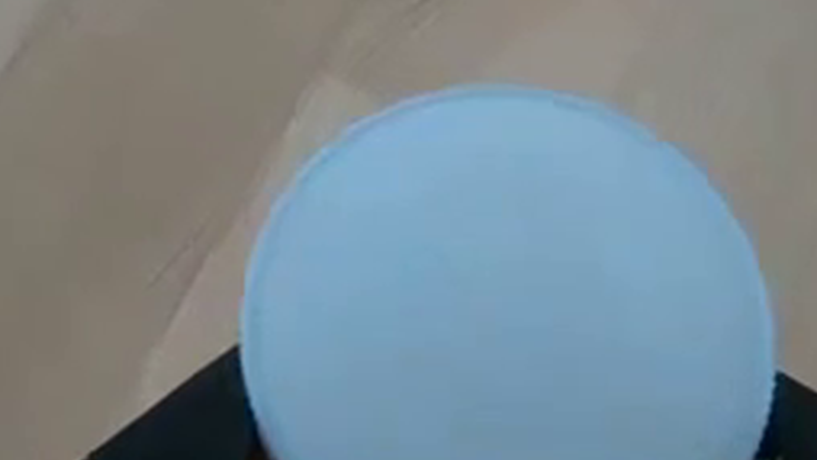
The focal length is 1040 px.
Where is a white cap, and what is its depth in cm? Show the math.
Location: (509, 371)
Endpoints: (246, 344), (773, 344)
Apparent span = 773 - 246 = 527 px
True span ≈ 4.5 cm
Distance from the camera = focal length · true span / apparent span = 1040 · 4.5 / 527 = 8.9 cm
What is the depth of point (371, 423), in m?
0.086
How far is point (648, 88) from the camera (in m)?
0.173
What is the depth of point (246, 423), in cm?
8.4
